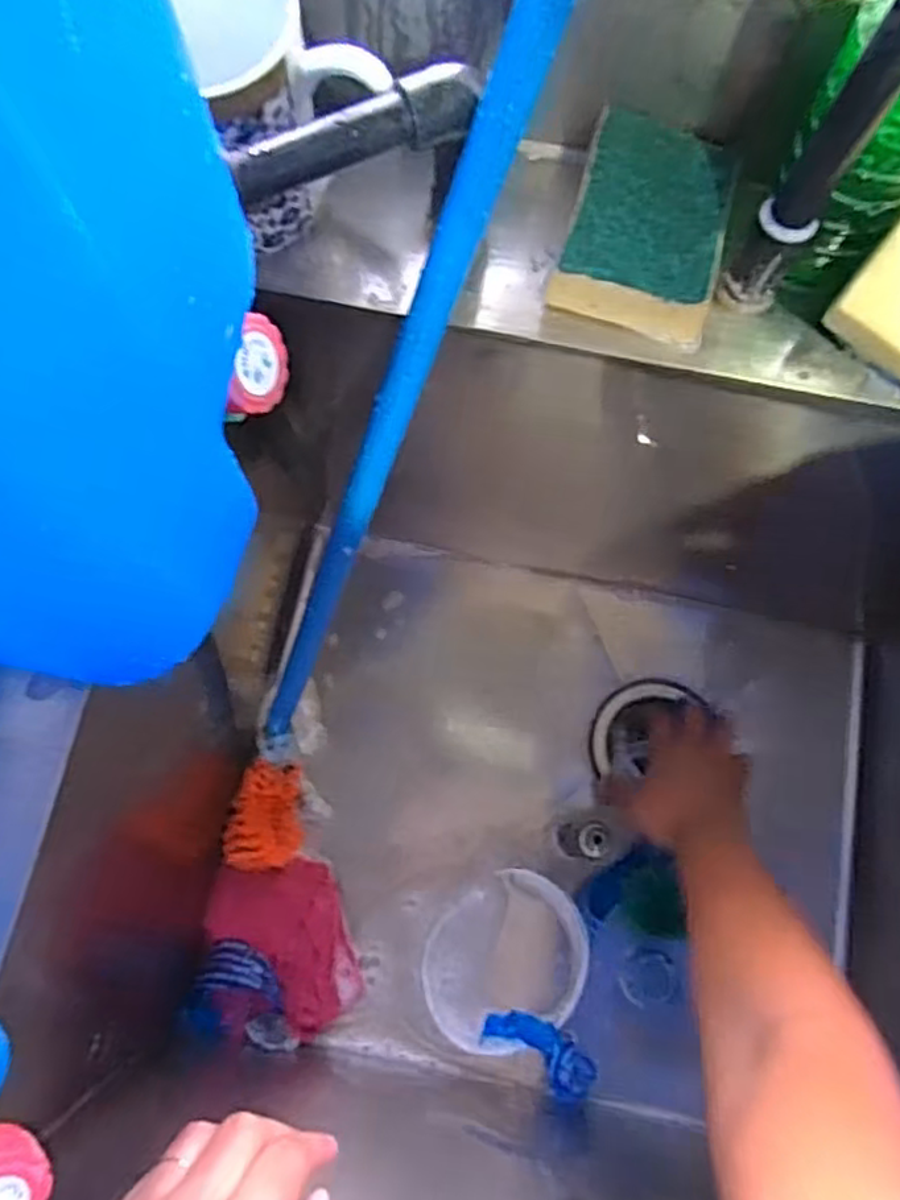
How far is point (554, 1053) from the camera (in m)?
0.61
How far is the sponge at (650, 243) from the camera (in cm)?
39.5
